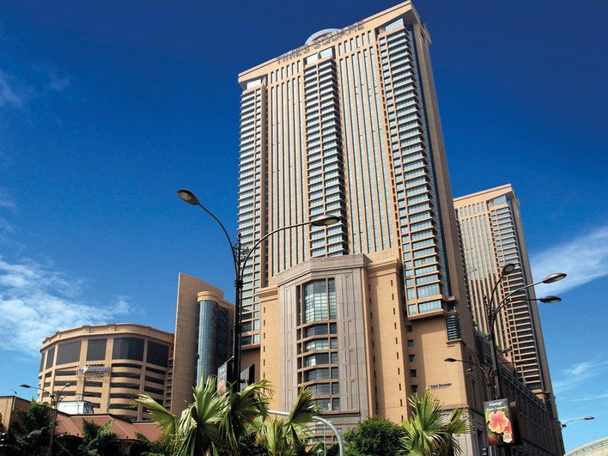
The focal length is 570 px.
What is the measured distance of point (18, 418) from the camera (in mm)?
47870

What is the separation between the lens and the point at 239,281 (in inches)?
655

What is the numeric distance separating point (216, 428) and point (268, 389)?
1.73 metres

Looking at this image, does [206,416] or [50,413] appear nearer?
[206,416]

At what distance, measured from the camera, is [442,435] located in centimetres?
1987

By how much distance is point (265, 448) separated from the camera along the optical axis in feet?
49.7

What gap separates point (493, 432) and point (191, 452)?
13.3 metres

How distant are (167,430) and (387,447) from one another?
2782 inches

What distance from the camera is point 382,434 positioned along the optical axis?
79140mm

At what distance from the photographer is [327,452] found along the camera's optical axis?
55.2 meters

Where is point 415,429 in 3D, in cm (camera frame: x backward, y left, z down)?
(-2010, -394, 716)

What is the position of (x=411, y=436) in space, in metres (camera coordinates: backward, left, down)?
(-20.17, -3.83, 7.43)

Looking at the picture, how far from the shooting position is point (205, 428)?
12.8 metres

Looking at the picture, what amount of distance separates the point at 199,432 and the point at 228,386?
2.13m

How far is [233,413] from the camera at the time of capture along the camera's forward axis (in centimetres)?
1322

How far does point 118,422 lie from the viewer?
5548 cm

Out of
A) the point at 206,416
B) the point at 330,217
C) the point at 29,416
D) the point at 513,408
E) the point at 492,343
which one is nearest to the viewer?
the point at 206,416

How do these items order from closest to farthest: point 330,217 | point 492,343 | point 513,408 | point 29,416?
1. point 330,217
2. point 513,408
3. point 492,343
4. point 29,416

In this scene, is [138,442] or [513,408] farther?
[138,442]

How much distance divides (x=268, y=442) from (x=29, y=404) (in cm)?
4378

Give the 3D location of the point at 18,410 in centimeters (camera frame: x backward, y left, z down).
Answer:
(-4768, 2424, 1547)

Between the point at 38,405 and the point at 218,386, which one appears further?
the point at 38,405

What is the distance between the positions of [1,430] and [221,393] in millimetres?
40747
